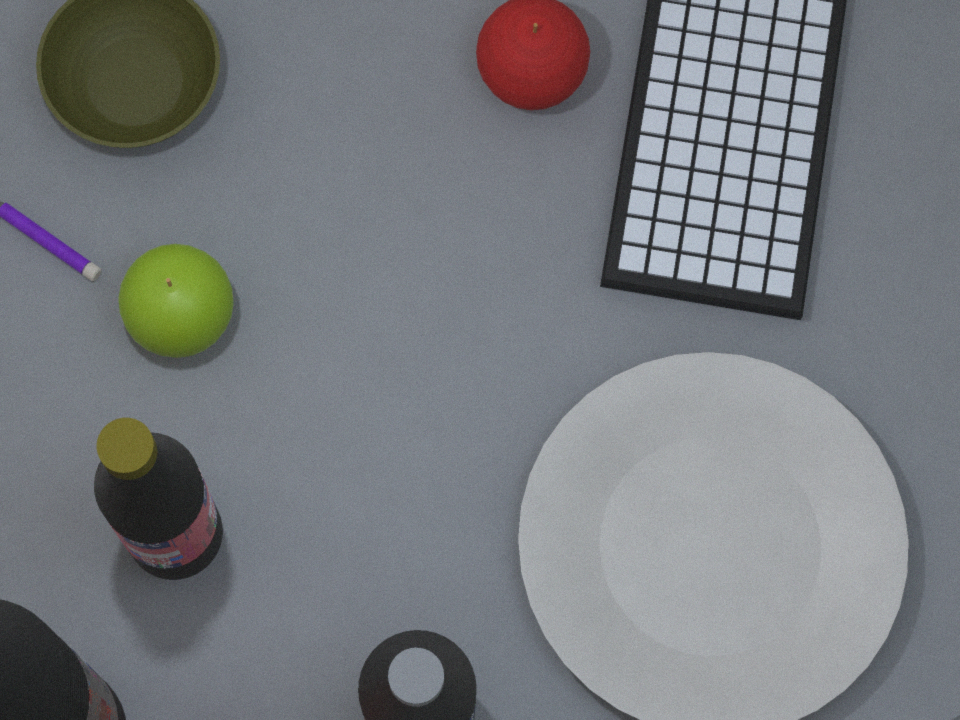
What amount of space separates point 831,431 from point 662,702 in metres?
0.201

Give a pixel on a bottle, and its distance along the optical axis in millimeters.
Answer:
(417,679), 1247 millimeters

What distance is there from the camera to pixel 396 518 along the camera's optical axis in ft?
4.757

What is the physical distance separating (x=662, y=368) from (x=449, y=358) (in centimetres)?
13.6

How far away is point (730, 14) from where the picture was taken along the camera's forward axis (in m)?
1.527

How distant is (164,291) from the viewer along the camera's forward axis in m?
1.420

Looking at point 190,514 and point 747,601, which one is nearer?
point 190,514

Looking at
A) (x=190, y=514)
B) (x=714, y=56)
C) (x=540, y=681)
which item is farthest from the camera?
(x=714, y=56)

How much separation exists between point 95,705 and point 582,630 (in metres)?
0.307

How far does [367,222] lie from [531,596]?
0.884 feet

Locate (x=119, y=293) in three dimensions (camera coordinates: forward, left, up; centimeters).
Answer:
(144.6, 22.4, 4.1)

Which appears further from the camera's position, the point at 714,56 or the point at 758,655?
the point at 714,56

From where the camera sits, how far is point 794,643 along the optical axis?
1.425 m

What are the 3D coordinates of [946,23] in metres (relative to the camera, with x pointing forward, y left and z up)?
(1.546, -0.310, 0.224)

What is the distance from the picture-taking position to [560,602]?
1421 millimetres

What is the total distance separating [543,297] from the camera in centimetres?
149.0

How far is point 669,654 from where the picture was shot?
1.424 m

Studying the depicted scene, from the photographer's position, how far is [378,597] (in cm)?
143.6
